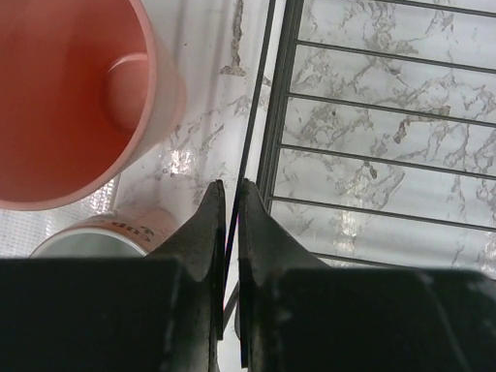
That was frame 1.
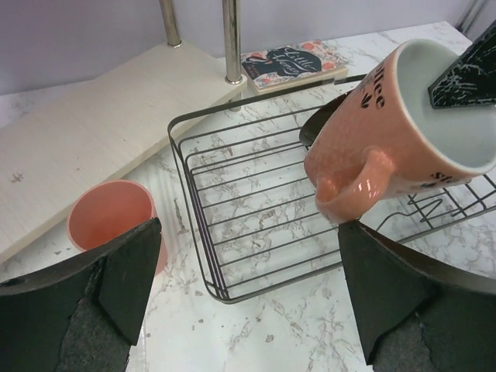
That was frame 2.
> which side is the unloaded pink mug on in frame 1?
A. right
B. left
B
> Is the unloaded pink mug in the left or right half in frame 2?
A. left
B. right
B
